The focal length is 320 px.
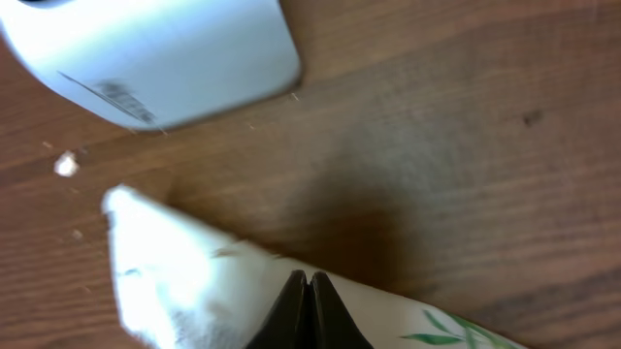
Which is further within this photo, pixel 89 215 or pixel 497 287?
pixel 89 215

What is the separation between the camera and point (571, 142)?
0.121 meters

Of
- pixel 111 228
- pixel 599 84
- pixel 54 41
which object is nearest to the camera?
pixel 54 41

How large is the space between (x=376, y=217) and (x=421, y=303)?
0.038 metres

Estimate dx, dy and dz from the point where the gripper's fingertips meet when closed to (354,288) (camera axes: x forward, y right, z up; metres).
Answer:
(0.032, 0.019, -0.012)

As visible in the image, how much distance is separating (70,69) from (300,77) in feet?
0.284

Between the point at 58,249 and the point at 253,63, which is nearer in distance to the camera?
the point at 253,63

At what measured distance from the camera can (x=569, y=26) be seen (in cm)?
12.5

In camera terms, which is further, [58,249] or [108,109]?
[58,249]

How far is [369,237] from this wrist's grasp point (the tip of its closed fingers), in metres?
0.045

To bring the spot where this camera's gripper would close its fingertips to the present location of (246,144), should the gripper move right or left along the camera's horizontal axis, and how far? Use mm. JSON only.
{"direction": "left", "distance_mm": 28}

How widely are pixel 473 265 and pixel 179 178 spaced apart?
0.435 feet

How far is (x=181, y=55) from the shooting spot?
0.113 m

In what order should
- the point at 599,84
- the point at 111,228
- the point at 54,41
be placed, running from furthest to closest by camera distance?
1. the point at 111,228
2. the point at 599,84
3. the point at 54,41

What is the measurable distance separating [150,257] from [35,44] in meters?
0.090

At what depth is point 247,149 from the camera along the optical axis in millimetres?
145

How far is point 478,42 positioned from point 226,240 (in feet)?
0.449

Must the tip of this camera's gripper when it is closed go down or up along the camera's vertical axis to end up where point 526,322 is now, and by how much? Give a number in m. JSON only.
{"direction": "down", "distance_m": 0.021}

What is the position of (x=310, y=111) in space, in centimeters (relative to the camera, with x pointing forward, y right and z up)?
(14.1, 0.1, 2.7)

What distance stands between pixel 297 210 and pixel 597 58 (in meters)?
0.134

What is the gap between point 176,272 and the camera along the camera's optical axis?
136 millimetres

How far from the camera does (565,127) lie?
12.2 cm

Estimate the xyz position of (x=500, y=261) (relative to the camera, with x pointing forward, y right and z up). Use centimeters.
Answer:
(12.1, 7.4, -3.4)

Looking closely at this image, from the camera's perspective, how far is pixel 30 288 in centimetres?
15.8

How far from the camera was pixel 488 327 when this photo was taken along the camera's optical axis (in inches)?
4.68

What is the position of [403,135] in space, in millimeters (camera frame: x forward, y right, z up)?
(133, 40, 16)

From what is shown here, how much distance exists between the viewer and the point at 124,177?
15.5cm
